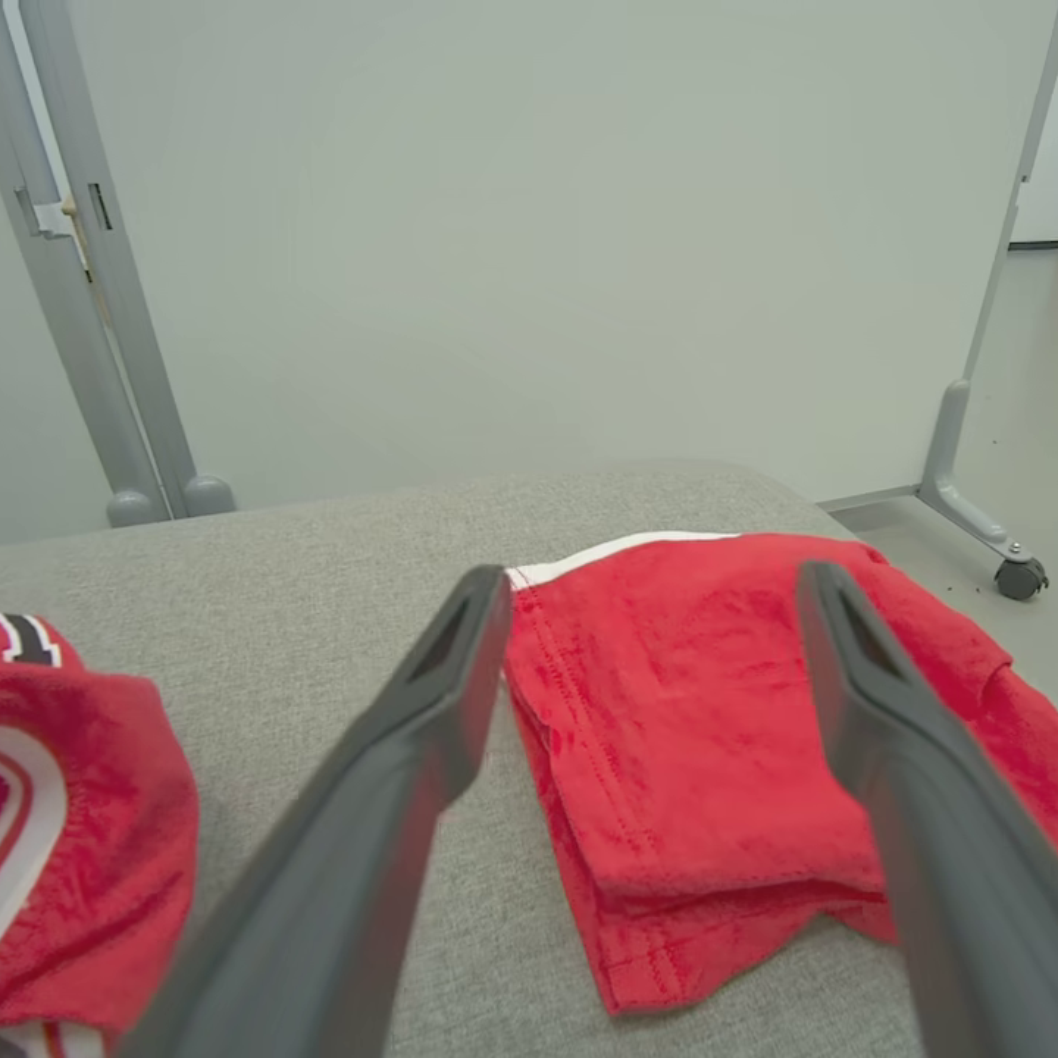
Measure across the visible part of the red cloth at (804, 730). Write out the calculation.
True span ≈ 13.4 cm
Edges: (743, 537), (869, 934)
Span in the image = √((869 - 743)² + (934 - 537)²) = 417 px
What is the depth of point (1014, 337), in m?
2.212
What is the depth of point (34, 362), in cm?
55.6
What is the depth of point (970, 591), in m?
1.003
